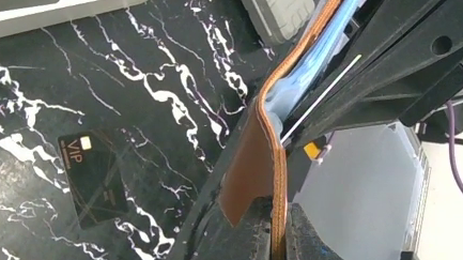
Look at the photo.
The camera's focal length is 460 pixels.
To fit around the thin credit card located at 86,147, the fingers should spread 2 inches.
